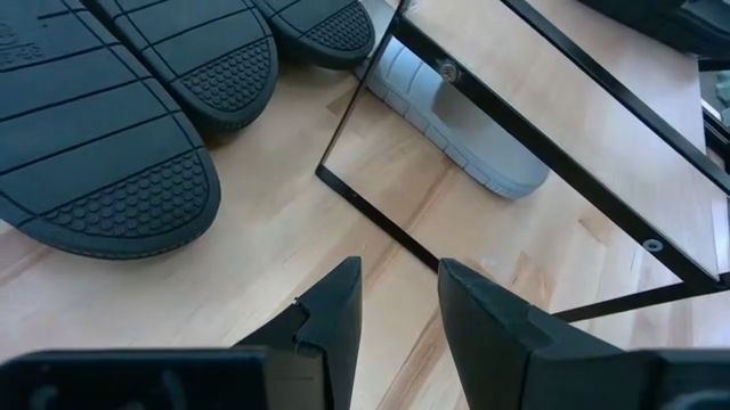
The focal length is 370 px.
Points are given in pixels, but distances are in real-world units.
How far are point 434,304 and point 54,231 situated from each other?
220 mm

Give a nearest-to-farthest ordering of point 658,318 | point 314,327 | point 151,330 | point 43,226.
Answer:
point 314,327 → point 43,226 → point 151,330 → point 658,318

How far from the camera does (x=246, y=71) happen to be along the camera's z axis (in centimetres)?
25.2

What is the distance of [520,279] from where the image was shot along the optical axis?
1.043ft

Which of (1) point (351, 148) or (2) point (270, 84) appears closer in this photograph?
(2) point (270, 84)

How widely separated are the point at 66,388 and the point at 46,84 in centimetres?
21.3

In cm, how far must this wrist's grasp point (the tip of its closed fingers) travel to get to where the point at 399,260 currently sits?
15.9

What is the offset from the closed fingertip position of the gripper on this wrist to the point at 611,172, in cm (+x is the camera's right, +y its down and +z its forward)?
(11.4, -3.8, 7.7)

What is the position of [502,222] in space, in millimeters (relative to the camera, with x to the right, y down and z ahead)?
(122, 13, 335)

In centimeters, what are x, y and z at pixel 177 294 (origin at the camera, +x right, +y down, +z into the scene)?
(-10.9, 4.9, 20.9)

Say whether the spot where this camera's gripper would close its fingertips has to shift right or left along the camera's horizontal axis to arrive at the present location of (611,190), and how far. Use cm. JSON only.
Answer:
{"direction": "right", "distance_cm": 11.1}

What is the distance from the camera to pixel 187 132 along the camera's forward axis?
0.210 metres

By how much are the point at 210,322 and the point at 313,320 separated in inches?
6.63

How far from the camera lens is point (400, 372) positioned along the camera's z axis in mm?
234

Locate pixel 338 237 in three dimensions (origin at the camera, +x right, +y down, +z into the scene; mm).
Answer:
(-21, 20, 256)

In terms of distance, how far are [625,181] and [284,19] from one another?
0.249 meters

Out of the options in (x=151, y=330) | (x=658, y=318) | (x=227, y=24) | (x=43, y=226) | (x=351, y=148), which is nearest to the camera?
(x=43, y=226)

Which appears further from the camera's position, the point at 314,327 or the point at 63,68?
the point at 63,68

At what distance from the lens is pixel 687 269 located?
18.1 cm

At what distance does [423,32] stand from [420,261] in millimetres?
157

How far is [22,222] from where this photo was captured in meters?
0.165

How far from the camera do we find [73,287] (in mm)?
195

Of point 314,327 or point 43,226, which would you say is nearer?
point 314,327

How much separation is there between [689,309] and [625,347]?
0.131 meters

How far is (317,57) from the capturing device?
0.947 feet

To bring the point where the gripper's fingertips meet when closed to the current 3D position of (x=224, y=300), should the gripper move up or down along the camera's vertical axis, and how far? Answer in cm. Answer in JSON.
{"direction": "down", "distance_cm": 3.5}

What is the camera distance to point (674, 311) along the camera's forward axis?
0.385 m
